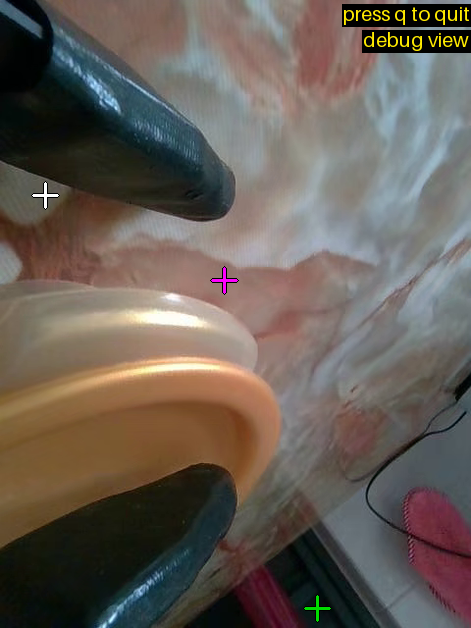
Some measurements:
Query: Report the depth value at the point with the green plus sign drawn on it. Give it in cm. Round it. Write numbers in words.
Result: seventy-six centimetres
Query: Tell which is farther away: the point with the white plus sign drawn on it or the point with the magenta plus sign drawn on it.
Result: the point with the magenta plus sign drawn on it
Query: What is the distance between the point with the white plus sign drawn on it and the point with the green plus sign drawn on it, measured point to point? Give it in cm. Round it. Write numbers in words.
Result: ninety-one centimetres
